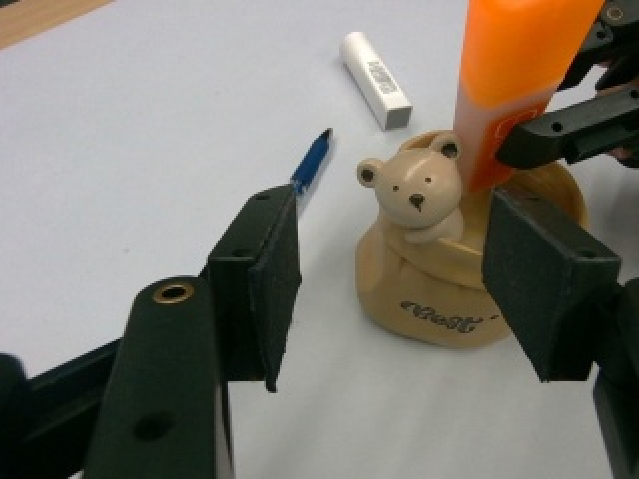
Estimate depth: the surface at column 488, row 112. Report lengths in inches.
4.8 in
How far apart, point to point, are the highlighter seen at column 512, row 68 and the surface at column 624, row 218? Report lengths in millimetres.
205 mm
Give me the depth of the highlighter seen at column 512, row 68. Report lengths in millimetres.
106 mm
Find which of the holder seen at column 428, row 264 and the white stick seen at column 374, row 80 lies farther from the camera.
the white stick
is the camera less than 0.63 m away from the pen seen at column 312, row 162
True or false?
true
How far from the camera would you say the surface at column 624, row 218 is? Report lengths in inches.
9.9 in
